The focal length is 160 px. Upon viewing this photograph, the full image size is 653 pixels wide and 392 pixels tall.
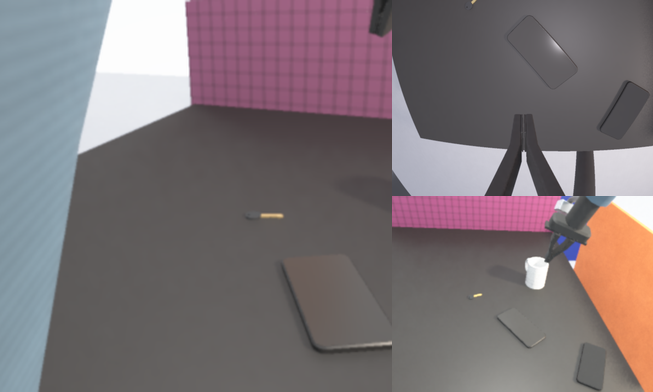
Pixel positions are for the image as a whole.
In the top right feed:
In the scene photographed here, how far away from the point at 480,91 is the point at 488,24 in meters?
0.175

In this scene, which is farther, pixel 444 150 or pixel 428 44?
pixel 444 150

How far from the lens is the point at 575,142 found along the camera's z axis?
16.00 inches

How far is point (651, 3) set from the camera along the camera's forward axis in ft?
0.755

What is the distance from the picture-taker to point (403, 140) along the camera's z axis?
6.959ft

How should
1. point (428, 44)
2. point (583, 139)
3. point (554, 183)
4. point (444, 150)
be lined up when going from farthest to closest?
point (444, 150)
point (428, 44)
point (583, 139)
point (554, 183)

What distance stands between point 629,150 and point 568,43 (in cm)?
119.7

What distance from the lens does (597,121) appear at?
1.205 ft

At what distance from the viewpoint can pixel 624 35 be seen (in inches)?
10.96

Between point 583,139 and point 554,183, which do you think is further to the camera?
point 583,139

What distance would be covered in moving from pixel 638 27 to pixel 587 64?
0.480 ft

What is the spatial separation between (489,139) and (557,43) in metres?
0.341

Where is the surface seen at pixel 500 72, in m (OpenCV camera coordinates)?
(-0.054, -0.061, 0.396)

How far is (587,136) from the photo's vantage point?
39.0 centimetres

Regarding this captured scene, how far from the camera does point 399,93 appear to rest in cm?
169.1

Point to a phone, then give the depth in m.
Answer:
(542, 52), 0.340 m

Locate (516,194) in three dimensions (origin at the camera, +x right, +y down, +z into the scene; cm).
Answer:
(-6.2, 111.2, 168.0)

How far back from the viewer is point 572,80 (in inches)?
13.80
